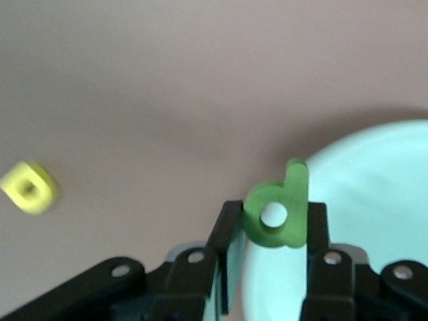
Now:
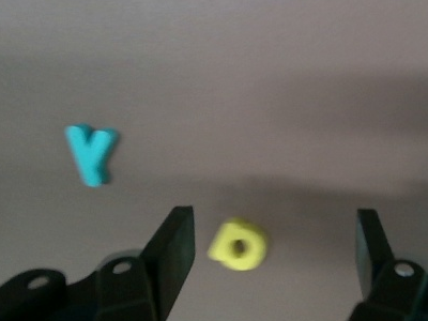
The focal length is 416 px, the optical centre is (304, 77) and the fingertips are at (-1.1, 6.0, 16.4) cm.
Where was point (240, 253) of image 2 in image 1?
[28, 194]
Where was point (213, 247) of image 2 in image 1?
[4, 179]
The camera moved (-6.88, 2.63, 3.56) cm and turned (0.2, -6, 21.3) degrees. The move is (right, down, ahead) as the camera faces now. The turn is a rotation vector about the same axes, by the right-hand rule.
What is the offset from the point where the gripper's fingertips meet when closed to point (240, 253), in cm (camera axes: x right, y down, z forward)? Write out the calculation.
Match in image 1: (28, 194)
Lens distortion: small
With the camera's turn undone = (28, 194) rotated by (-0.2, 6, -21.3) degrees = (142, 269)
Shift in x = 142 - 240 = -98 px
Pixels from centre = 142 - 304 = -162 px
Depth = (focal length * move right - pixels from centre * move ahead) / shift = (416 * (-6.88) - (-162) * 3.56) / (-98) = (-2862.08 - (-576.72)) / (-98) = -2285.36 / (-98) = 23.3 cm
Right of the camera = (x - centre x) * depth / focal length = (240 - 304) * 23.3 / 416 = -3.6 cm
Down from the camera = (y - centre y) * depth / focal length = (253 - 77) * 23.3 / 416 = 9.9 cm
From the fingertips = (right, down, depth) - fingertips = (-3.6, 9.9, 23.3) - (-1.1, 6.0, 16.4) = (-2.5, 3.9, 6.9) cm
Between the fingers? no
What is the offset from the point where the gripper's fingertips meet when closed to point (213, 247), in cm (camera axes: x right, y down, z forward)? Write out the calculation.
Match in image 1: (4, 179)
Lens distortion: small
With the camera's turn undone = (4, 179) rotated by (-0.2, 6, -21.3) degrees = (117, 263)
Shift in x = 117 - 213 = -96 px
Pixels from centre = 117 - 304 = -187 px
Depth = (focal length * move right - pixels from centre * move ahead) / shift = (416 * (-6.88) - (-187) * 3.56) / (-96) = (-2862.08 - (-665.72)) / (-96) = -2196.36 / (-96) = 22.9 cm
Right of the camera = (x - centre x) * depth / focal length = (213 - 304) * 22.9 / 416 = -5.0 cm
Down from the camera = (y - centre y) * depth / focal length = (247 - 77) * 22.9 / 416 = 9.4 cm
From the fingertips = (right, down, depth) - fingertips = (-5.0, 9.4, 22.9) - (-1.1, 6.0, 16.4) = (-3.9, 3.4, 6.5) cm
Between the fingers? no
